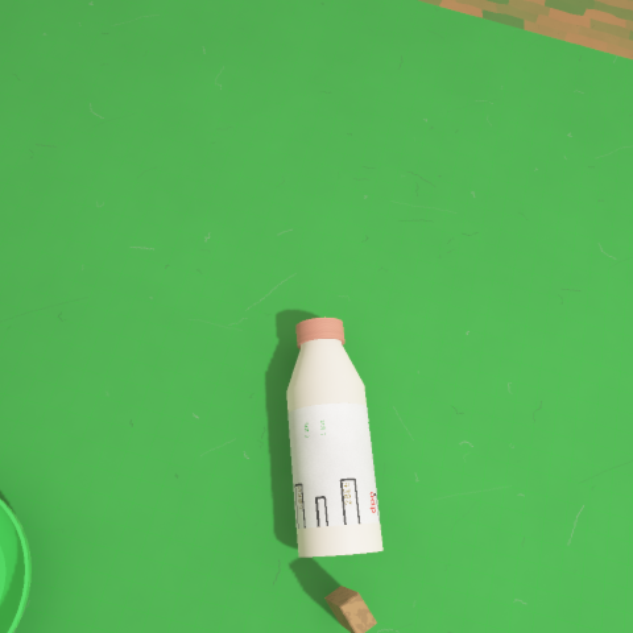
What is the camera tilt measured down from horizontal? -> 69°
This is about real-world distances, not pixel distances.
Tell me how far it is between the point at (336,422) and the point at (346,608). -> 0.10 meters
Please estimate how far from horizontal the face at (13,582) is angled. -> 38°
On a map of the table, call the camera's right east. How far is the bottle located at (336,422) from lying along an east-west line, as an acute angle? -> 85°
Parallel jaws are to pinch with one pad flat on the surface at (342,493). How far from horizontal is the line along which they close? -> 90°
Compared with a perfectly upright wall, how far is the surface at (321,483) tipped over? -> 63°
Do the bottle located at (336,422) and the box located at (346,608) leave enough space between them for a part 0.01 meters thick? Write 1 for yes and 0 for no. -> 1
